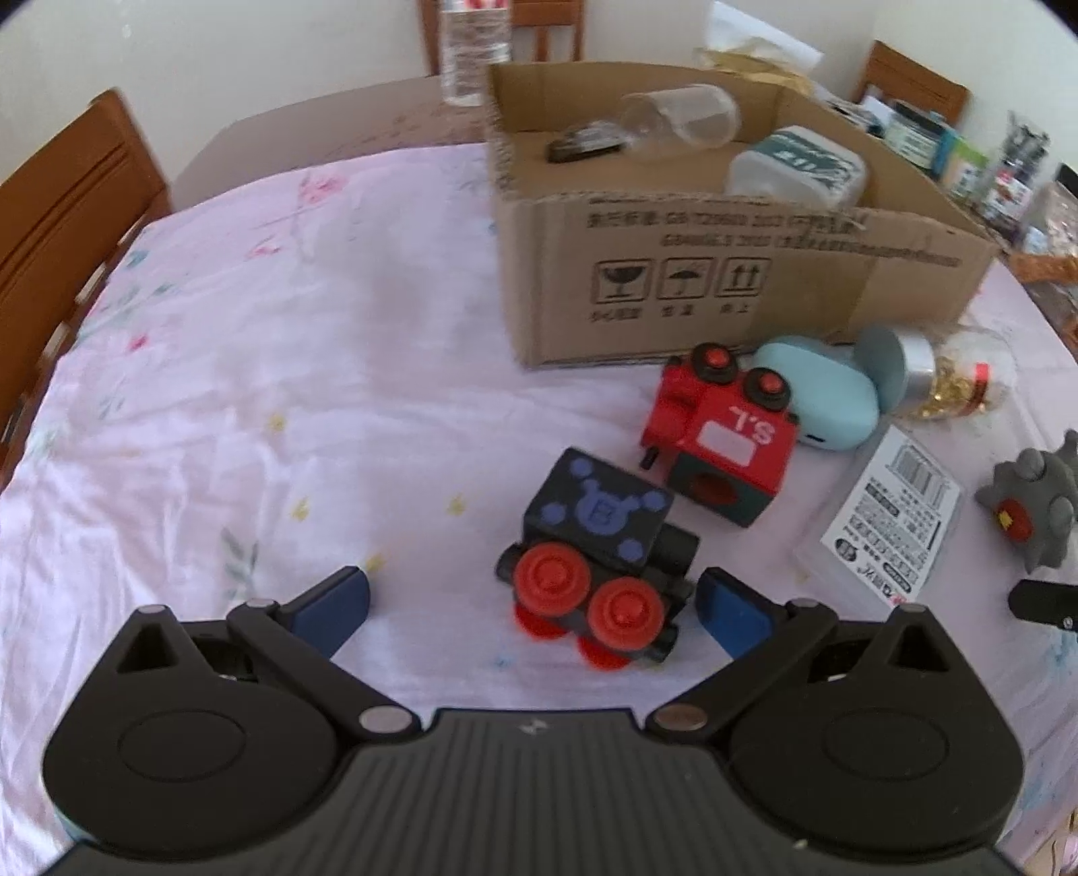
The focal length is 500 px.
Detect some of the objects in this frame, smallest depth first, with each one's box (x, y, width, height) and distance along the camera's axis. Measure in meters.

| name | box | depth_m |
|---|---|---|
| clear package with label | [794, 423, 170, 197] | 0.143 |
| red toy car | [641, 344, 157, 183] | 0.149 |
| cardboard box | [487, 63, 509, 302] | 0.155 |
| light blue plastic case | [753, 336, 127, 115] | 0.166 |
| white plastic container | [725, 126, 143, 83] | 0.206 |
| clear plastic cup | [619, 84, 121, 76] | 0.260 |
| clear jar | [439, 0, 72, 106] | 0.338 |

